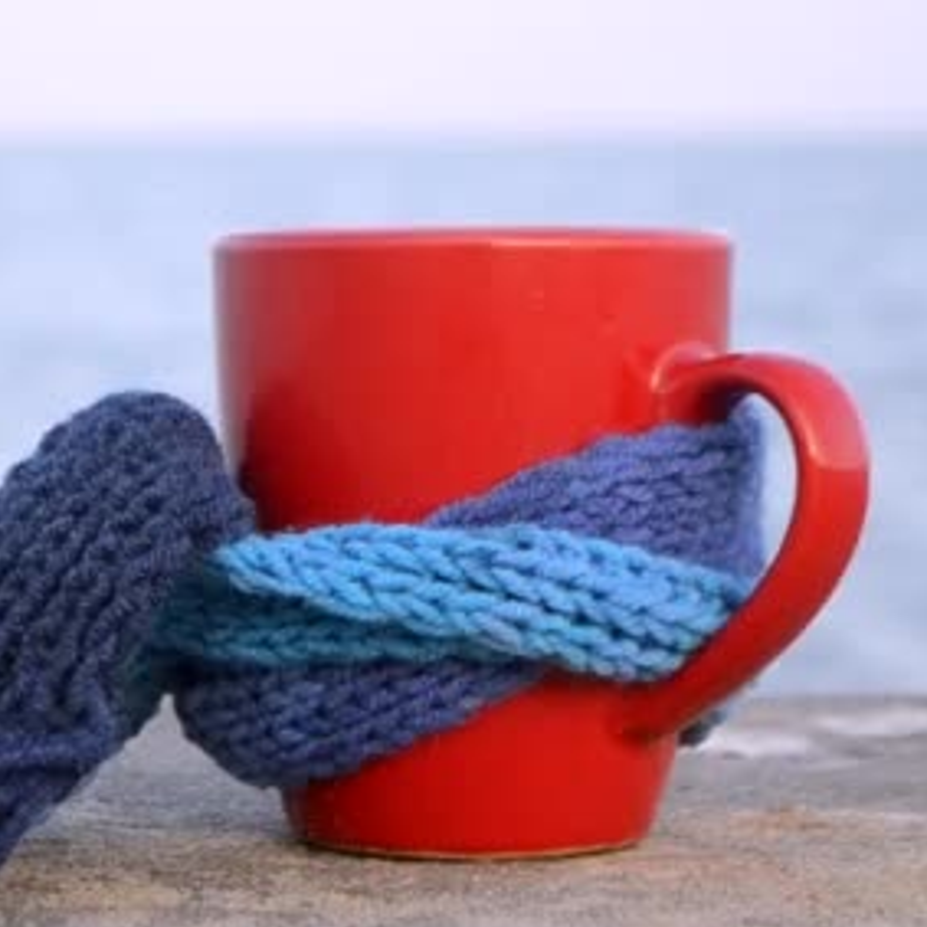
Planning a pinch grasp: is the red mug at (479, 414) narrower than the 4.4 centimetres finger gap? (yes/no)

No

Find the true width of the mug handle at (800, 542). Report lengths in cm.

4.0 centimetres

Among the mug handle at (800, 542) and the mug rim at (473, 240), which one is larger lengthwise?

The mug rim

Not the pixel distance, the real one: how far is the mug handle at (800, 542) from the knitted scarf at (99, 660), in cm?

12.1 centimetres

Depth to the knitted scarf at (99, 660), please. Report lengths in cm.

67.3 centimetres

